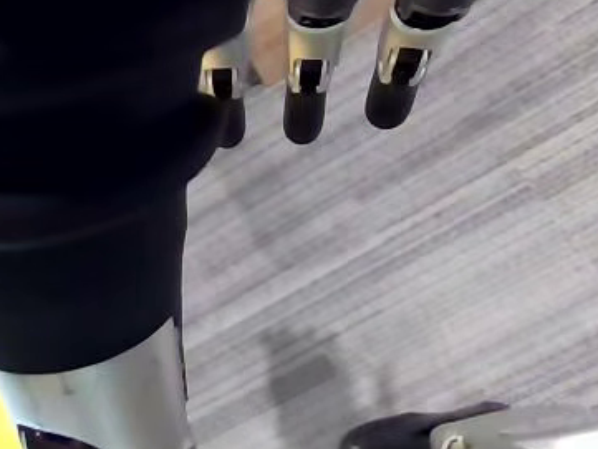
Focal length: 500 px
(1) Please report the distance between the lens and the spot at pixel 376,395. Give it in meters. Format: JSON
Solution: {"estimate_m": 0.586}
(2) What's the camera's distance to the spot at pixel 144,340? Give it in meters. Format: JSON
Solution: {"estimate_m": 0.084}
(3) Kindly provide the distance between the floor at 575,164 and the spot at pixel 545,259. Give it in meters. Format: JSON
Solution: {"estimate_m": 0.116}
